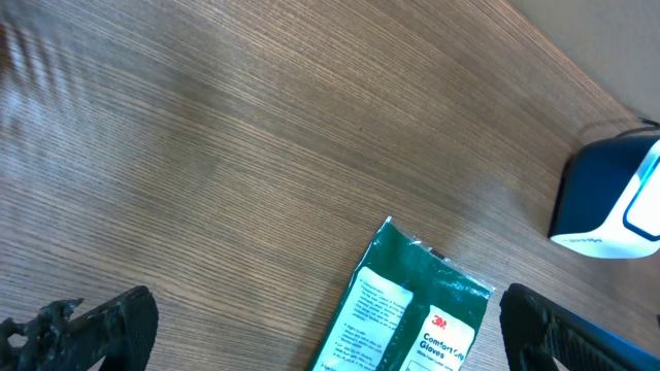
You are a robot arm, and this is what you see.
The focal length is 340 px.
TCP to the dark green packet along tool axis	0.13 m
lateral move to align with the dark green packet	0.06 m to the right
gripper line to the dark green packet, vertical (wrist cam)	0.14 m down
